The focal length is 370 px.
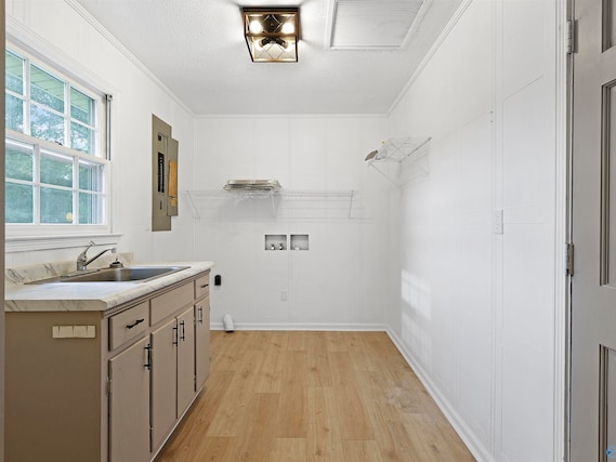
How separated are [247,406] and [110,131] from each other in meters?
2.12

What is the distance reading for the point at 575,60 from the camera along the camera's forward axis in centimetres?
127

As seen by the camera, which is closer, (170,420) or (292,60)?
(170,420)

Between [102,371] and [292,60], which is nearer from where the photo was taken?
[102,371]

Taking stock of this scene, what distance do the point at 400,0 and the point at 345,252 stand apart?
2.72 meters

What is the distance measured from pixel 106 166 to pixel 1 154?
86.4 inches

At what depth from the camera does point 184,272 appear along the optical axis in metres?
2.16

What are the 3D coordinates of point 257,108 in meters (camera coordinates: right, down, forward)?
(-0.57, -1.36, 4.07)

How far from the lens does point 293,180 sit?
168 inches

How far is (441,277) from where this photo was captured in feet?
8.39

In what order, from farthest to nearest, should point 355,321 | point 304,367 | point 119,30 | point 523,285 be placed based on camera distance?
point 355,321 > point 304,367 > point 119,30 > point 523,285

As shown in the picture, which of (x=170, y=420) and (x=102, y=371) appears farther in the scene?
(x=170, y=420)

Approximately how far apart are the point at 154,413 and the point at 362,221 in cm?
302

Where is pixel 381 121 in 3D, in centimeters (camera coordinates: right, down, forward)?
(85, -127, 426)

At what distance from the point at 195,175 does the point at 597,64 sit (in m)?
3.86

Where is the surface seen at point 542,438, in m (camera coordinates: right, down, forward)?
(0.91, 0.80, 1.43)

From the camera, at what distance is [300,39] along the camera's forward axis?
2.51 m

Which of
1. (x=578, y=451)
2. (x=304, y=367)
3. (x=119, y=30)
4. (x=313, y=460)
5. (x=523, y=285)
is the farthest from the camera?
(x=304, y=367)

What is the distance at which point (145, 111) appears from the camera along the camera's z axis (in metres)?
3.06

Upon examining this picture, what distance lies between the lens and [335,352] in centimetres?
355

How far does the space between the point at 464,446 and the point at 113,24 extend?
3.34 meters

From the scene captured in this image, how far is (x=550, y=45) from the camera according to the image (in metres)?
1.38

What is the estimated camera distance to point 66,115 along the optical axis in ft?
7.11
